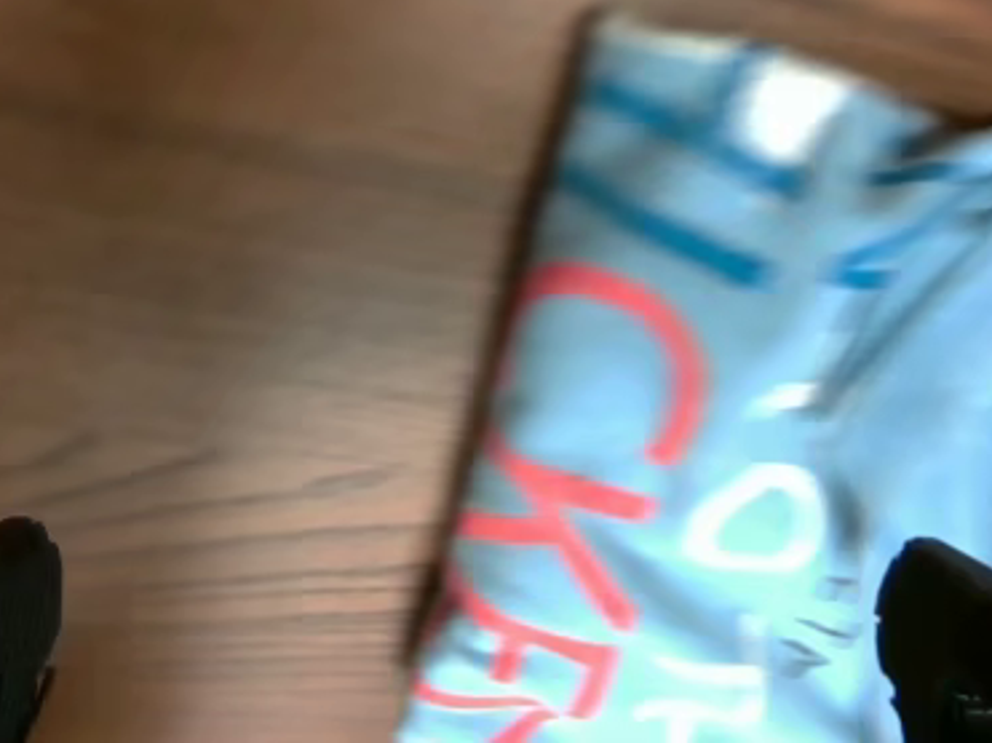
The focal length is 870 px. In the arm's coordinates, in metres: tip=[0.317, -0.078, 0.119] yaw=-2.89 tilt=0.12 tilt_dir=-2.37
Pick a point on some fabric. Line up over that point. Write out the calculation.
Fabric: pixel (856, 324)
Spot straight below the gripper: (420, 196)
Error right in the picture ≈ 0.095 m
Error up in the picture ≈ -0.018 m
Picture right, in the arm's axes = (cos(yaw), sin(yaw)) = (cos(-2.89), sin(-2.89)) = (-0.969, -0.249)
Picture up, in the arm's axes = (-sin(yaw), cos(yaw)) = (0.249, -0.969)
Move = error right × picture right + error up × picture up = 0.095 × (-0.969, -0.249) + (-0.018) × (0.249, -0.969) = (-0.097, -0.006) m
New position = tip + move = (0.317, -0.078) + (-0.097, -0.006) = (0.220, -0.084) m
Distance to move = √((-0.097)² + (-0.006)²) = 0.097 m
Lined up before the move (within 0.02 m)? 0.097 ≥ 0.02, so no
